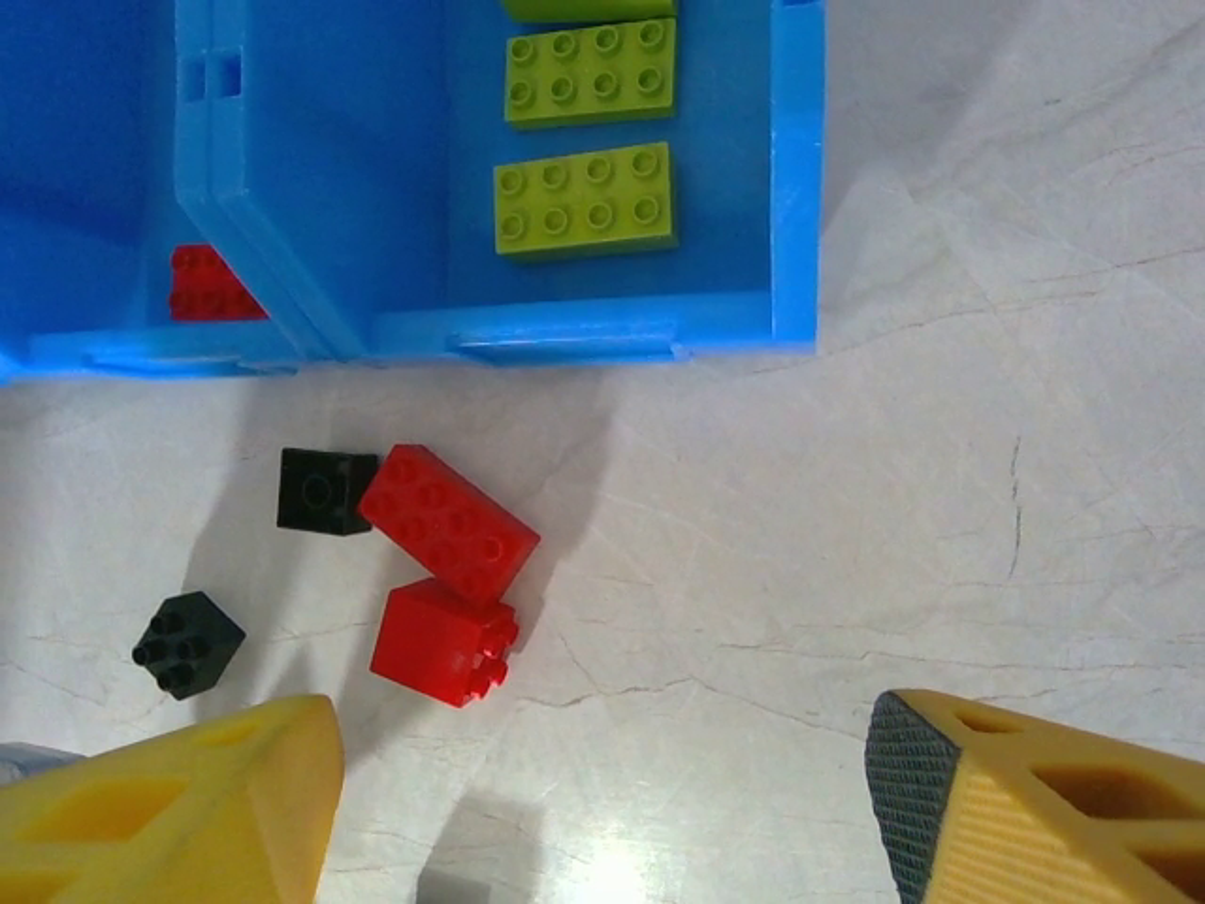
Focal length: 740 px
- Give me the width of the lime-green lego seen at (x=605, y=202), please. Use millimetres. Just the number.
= 34
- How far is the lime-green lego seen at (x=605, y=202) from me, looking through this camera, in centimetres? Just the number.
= 25.4
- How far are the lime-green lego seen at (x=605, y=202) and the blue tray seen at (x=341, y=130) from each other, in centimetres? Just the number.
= 8.7
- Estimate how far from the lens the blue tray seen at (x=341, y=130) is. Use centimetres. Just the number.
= 22.7
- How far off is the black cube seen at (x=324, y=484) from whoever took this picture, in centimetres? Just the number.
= 28.6
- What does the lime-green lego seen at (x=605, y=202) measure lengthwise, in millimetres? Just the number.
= 63
